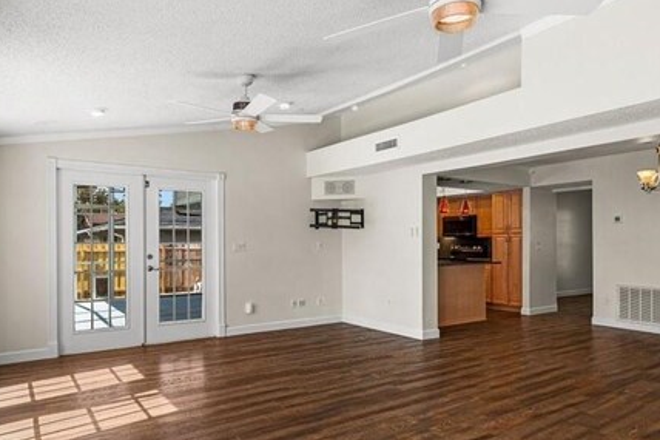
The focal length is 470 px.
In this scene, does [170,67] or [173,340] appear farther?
[173,340]

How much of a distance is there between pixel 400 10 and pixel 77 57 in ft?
7.36

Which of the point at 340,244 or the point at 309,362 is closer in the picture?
the point at 309,362

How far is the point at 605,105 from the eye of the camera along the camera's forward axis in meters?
3.68

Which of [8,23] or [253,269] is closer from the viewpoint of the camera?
[8,23]

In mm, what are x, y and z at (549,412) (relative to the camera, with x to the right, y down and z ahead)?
(1625, 1447, 3540)

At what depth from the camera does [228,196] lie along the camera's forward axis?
6375 mm

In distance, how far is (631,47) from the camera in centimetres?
352

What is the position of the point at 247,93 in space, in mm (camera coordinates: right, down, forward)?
(-818, -1217, 4584)

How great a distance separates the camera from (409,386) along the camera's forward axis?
13.6ft

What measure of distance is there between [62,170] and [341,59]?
341 cm

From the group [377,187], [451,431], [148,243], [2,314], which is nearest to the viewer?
[451,431]

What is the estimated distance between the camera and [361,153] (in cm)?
632

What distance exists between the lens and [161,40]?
3175 millimetres

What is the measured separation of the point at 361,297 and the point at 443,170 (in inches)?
90.3

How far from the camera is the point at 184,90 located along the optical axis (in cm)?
429

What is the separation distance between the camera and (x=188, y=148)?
19.8ft

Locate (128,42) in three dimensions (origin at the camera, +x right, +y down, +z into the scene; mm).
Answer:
(-1354, -1179, 3109)

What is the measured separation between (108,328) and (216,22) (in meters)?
3.99

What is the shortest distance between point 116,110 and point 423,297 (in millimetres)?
4275

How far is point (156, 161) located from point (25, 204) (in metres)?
1.56

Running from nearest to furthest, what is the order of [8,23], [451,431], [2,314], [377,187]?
[8,23] → [451,431] → [2,314] → [377,187]

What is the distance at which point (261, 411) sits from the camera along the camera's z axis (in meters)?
3.47
